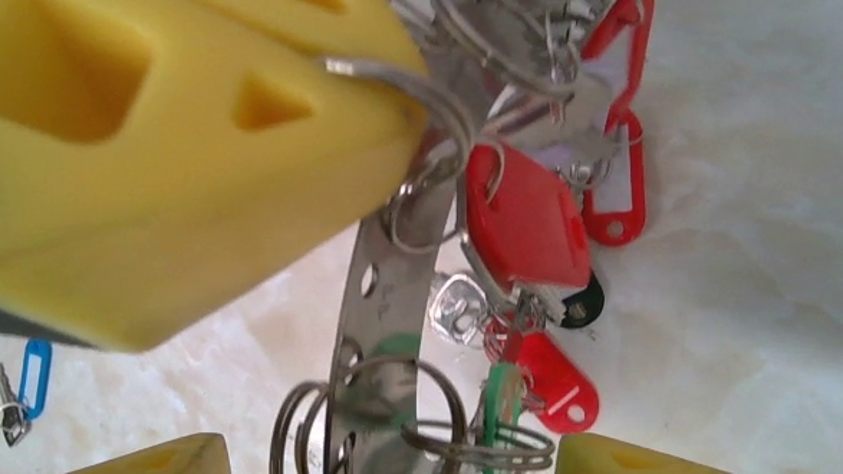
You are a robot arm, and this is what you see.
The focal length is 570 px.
Query: What is the Euclidean distance from the gripper fingertips to the blue-tagged key located at (25, 382) (millimeters)? No need to be exact.
Result: 320 mm
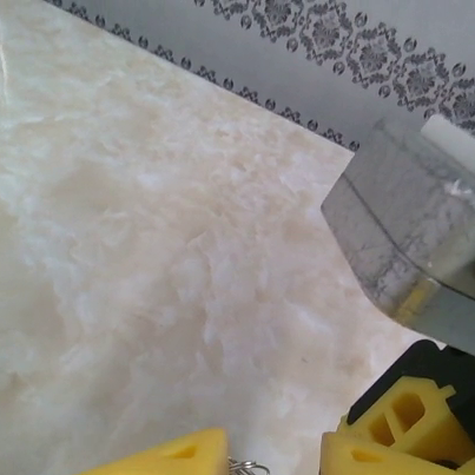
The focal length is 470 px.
Query: What is the Euclidean distance from the gripper fingertips to the grey block located at (421, 250) (millimeters)? No need to be exact.
Result: 51 mm
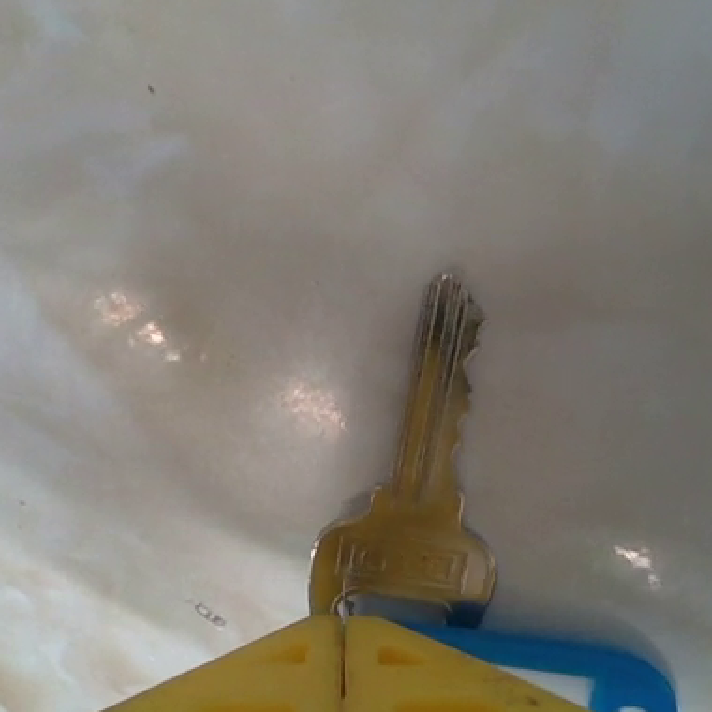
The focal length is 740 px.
Query: What is the Euclidean distance from the gripper fingertips to the silver key located at (426, 482) (millimeters)? No need to be exact.
Result: 24 mm
